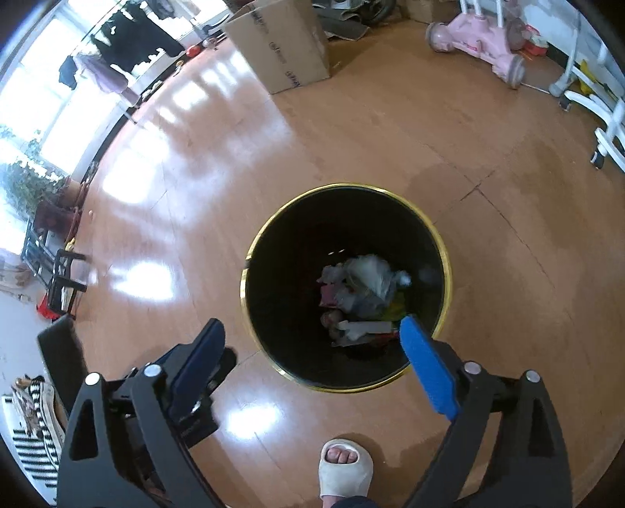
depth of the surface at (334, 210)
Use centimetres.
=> Depth: 32.3 centimetres.
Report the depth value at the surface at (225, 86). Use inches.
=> Depth: 39.8 inches.
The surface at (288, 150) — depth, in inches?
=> Roughly 26.2 inches.
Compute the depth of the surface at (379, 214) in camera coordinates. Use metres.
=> 0.303 metres from the camera.
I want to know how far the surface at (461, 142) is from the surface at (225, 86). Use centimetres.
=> Straight line: 119.7 centimetres.
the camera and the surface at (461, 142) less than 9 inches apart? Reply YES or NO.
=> NO
